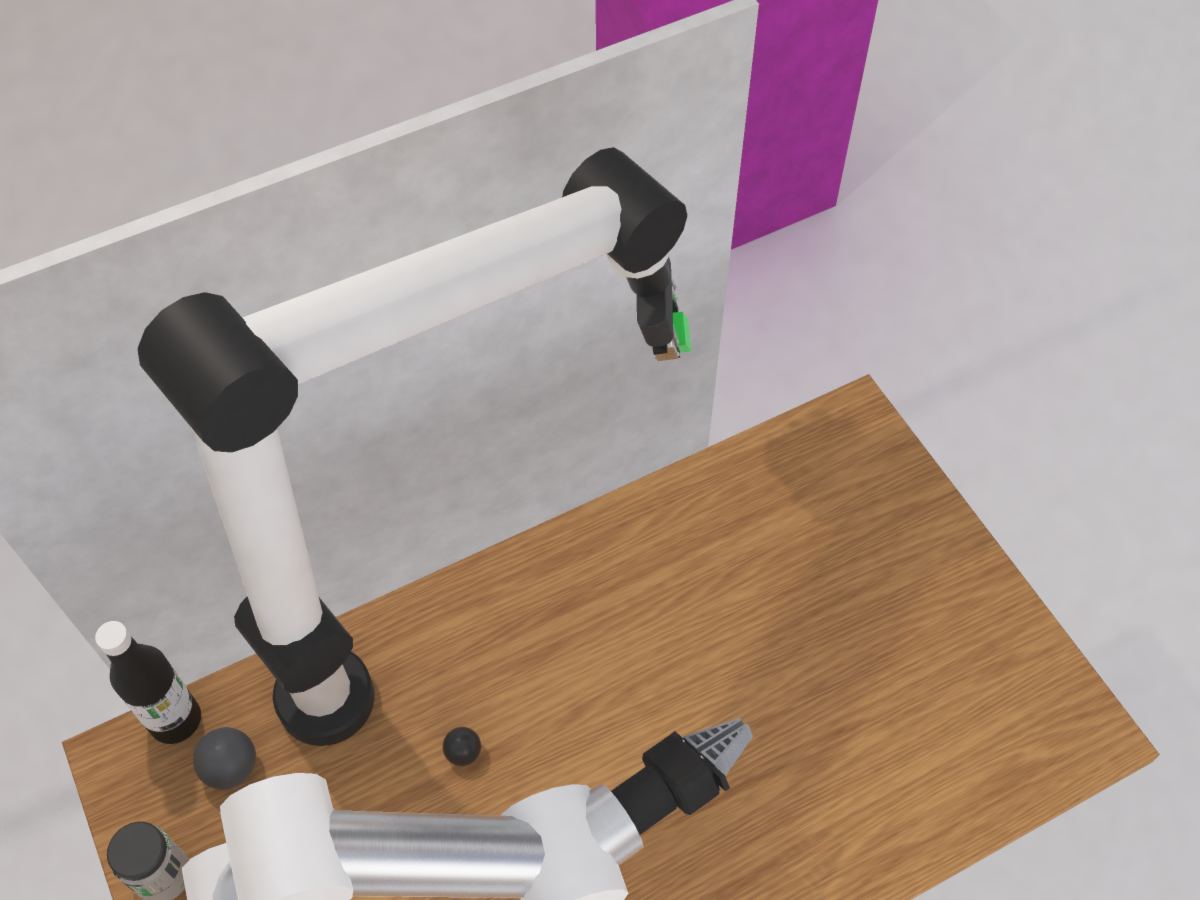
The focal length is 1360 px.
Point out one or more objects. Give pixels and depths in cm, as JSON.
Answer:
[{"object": "ball", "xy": [224, 758], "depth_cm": 145.0}, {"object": "bottle", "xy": [149, 685], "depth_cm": 140.5}]

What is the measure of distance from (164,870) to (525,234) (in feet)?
2.425

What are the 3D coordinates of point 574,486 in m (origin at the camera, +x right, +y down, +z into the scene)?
(-0.045, 0.065, 2.417)

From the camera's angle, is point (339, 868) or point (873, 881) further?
point (873, 881)

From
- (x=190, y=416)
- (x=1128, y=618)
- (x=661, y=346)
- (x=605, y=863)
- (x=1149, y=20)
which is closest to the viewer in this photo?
(x=190, y=416)

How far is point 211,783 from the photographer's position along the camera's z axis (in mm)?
1457

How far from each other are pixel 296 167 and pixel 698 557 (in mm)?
653

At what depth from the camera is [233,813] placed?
1.194 meters

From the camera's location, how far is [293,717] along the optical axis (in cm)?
150.4

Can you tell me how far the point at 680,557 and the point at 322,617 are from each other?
18.51 inches

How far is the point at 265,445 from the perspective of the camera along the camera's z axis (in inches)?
42.75

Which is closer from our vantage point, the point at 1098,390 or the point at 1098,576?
the point at 1098,576

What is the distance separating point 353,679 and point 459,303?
55.7cm

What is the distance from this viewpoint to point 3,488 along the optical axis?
1.701m

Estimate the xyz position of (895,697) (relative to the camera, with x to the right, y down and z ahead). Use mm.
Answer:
(337, 282, 1548)

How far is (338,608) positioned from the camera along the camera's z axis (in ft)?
7.716

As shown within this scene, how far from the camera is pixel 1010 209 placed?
10.285ft

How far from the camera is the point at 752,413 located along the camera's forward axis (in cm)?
284.4
